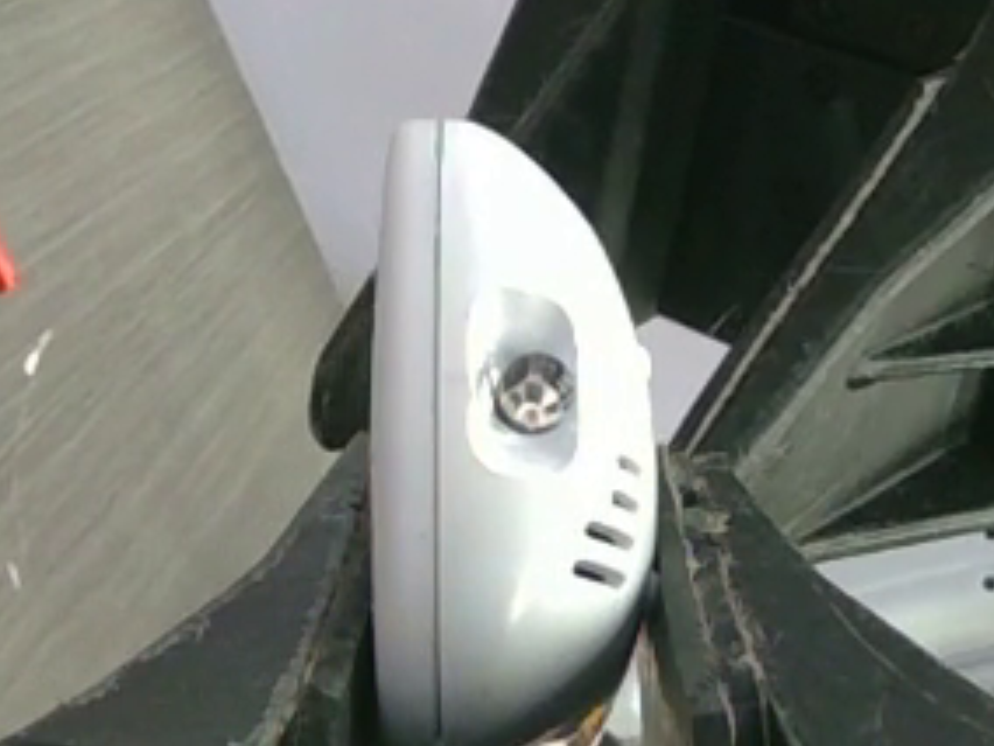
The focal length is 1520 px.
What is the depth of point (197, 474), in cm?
64.2
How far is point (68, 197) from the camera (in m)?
0.614
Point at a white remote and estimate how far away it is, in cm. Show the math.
Pixel: (491, 453)
Endpoints: (371, 441), (651, 432)
Span in pixels = sqrt((651 - 371)^2 + (441 - 432)^2) = 280 px
True span ≈ 1.9 cm
Distance = focal length * true span / span in pixels = 1520 * 1.9 / 280 = 10.3 cm
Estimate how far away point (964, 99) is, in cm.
17.6
